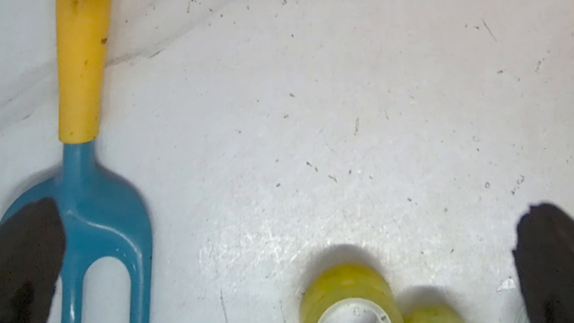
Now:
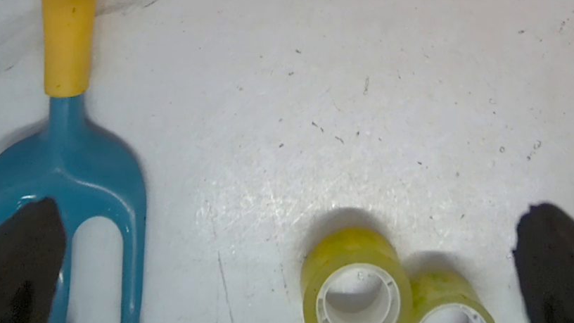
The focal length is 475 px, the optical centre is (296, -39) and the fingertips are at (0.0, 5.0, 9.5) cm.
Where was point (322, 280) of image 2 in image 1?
[318, 315]
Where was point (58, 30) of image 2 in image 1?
[71, 81]
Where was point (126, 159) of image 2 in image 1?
[133, 201]
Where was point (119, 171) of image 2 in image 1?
[127, 212]
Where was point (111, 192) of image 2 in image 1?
[119, 233]
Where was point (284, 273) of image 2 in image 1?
[283, 310]
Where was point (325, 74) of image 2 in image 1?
[318, 116]
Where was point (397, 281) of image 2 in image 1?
[390, 316]
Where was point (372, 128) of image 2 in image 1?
[363, 166]
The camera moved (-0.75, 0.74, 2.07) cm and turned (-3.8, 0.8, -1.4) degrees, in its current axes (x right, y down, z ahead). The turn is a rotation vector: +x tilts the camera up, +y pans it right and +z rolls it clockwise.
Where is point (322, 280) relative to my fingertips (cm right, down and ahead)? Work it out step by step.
In image 1: (318, 315)
Lens distortion: small
Corrected for the turn = (318, 315) rotated by (3.8, -0.8, 1.4) degrees = (303, 268)
Parallax in x = 303 - 322 = -19 px
Pixels from centre = 303 - 296 = 7 px
Depth = (focal length * move right - pixels from centre * move ahead) / parallax = (475 * (-0.75) - 7 * 2.07) / (-19) = (-356.25 - 14.49) / (-19) = -370.74 / (-19) = 19.5 cm
Right of the camera: about 1.1 cm
Down from the camera: about 12.3 cm
Offset = (right, down, depth) - fingertips = (1.1, 12.3, 19.5) - (0.0, 5.0, 9.5) = (1.1, 7.3, 10.0) cm
Would the fingertips close on that exact spot? no
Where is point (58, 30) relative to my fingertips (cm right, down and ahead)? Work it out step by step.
In image 1: (71, 81)
Lens distortion: small, but non-square pixels can throw off triangulation
Depth by eye: about 19.6 cm
Right of the camera = (x - centre x) * depth / focal length = (58 - 296) * 19.6 / 475 = -9.8 cm
Down from the camera = (y - centre y) * depth / focal length = (30 - (-39)) * 19.6 / 475 = 2.8 cm
Offset = (right, down, depth) - fingertips = (-9.8, 2.8, 19.6) - (0.0, 5.0, 9.5) = (-9.8, -2.2, 10.1) cm
Would the fingertips close on that exact spot? no
